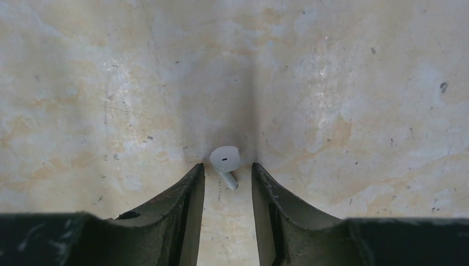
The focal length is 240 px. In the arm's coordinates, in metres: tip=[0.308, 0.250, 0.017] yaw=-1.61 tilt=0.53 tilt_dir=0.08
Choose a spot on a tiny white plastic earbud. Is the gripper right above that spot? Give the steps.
Tiny white plastic earbud: at (225, 158)
Where the gripper would land: (228, 167)
Gap right in the image: about -0.001 m
Gap up in the image: about 0.007 m
Image right, in the arm's axes = (cos(yaw), sin(yaw)) = (cos(-1.61), sin(-1.61)) = (-0.039, -0.999)
Image up, in the arm's axes = (-sin(yaw), cos(yaw)) = (0.999, -0.039)
Move = gap right * image right + gap up * image up = -0.001 * (-0.039, -0.999) + 0.007 * (0.999, -0.039) = (0.007, 0.001) m
Target = tip + move = (0.308, 0.250) + (0.007, 0.001) = (0.315, 0.251) m
Length of the move = sqrt(0.007^2 + 0.001^2) = 0.007 m
Lined up (within 0.02 m)? 0.007 < 0.02, so yes
